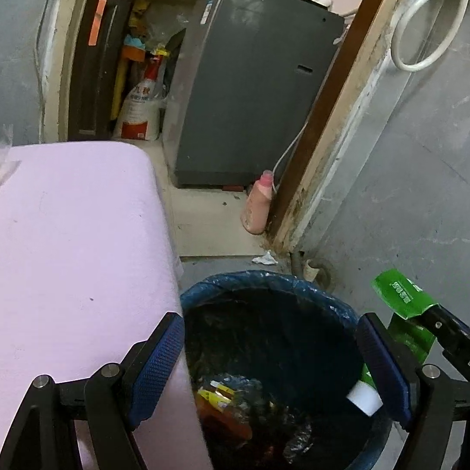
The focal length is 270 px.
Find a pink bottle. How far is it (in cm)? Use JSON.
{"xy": [255, 215], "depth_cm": 93.8}
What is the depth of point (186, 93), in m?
0.80
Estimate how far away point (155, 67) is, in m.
1.04
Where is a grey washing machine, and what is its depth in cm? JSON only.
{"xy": [257, 52], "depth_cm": 72.6}
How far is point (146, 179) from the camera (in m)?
0.20
